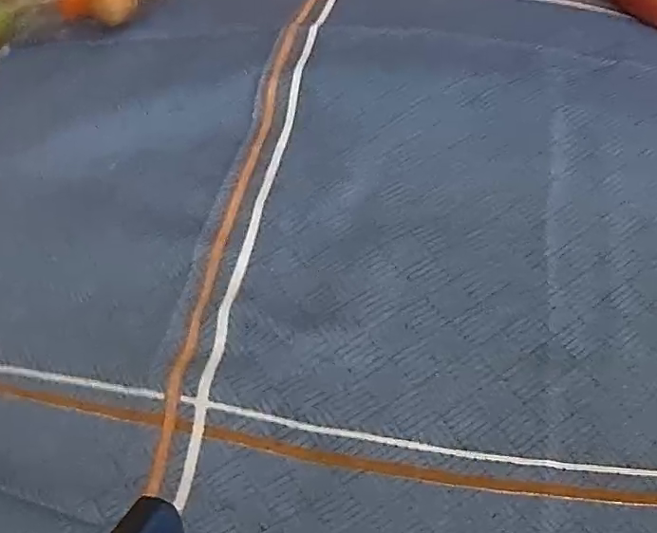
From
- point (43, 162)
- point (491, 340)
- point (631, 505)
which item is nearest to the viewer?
point (631, 505)

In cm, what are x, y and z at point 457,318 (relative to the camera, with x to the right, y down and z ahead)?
(3.8, 1.5, 17.1)

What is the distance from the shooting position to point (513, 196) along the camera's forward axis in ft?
0.625

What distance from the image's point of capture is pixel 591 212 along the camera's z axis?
18.3 centimetres

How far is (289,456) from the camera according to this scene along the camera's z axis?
6.17 inches

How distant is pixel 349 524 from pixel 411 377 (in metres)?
0.046

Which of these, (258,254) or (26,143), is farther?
(26,143)

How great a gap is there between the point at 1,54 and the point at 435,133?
266 millimetres

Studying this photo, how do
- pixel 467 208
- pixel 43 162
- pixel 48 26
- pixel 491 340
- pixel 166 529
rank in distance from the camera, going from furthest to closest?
pixel 48 26
pixel 43 162
pixel 467 208
pixel 491 340
pixel 166 529

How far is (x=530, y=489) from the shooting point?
142 millimetres

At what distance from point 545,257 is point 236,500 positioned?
0.120m

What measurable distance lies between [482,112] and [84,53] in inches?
8.09

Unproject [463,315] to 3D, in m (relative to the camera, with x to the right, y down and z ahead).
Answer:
(0.041, 0.015, 0.171)

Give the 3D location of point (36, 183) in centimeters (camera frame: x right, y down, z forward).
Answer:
(-12.7, -3.8, 22.9)

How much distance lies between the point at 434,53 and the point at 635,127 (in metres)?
0.088

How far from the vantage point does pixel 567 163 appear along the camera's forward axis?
7.64 inches

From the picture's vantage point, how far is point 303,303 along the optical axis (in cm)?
18.1

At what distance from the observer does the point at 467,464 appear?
0.148m

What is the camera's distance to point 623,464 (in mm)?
141

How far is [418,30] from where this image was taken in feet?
0.797

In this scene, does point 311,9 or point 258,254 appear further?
point 311,9

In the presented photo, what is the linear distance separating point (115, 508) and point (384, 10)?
231mm

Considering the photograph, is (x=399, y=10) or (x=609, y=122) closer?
(x=609, y=122)
